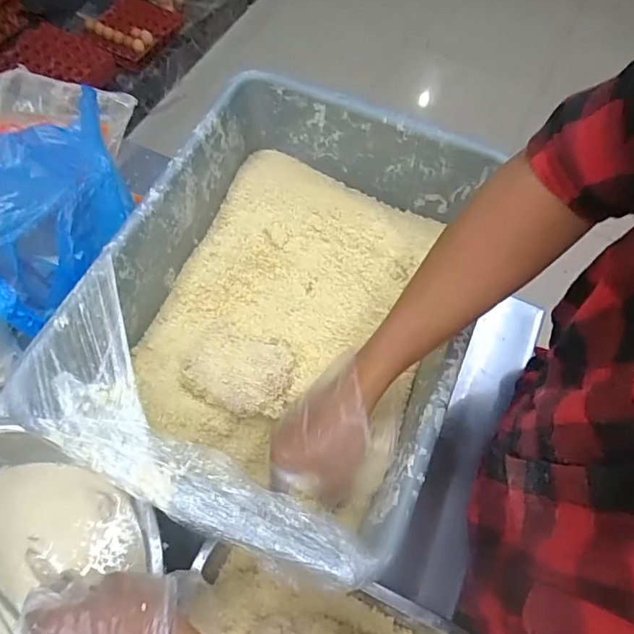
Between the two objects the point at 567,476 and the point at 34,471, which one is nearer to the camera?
the point at 567,476

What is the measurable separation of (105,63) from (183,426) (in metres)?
1.801

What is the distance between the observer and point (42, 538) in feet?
1.449

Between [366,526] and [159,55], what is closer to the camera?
[366,526]

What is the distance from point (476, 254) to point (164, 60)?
201.0 cm

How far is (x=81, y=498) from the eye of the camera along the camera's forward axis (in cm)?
46.4

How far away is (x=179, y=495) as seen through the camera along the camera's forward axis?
36.2 cm

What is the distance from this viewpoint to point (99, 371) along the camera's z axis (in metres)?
0.402

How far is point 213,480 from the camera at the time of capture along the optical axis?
1.217 feet

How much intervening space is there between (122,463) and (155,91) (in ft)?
6.624

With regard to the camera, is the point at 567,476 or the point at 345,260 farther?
the point at 345,260

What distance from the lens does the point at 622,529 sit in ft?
0.795

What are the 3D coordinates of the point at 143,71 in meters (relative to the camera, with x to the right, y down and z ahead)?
(-0.674, -0.947, 1.942)

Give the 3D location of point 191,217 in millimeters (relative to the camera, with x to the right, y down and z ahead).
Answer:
(-142, -112, 561)

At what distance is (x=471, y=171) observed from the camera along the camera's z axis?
0.577 meters

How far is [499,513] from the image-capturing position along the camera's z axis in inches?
14.94

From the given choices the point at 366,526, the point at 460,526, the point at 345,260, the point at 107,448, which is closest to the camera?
the point at 107,448

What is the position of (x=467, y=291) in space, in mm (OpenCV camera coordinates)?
(112, -18, 378)

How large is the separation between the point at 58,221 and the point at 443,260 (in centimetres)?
37.1

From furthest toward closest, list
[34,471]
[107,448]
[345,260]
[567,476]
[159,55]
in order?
[159,55]
[345,260]
[34,471]
[107,448]
[567,476]

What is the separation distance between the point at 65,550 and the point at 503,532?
0.384 meters

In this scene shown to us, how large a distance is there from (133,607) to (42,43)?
6.511 ft

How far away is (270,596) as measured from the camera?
0.445m
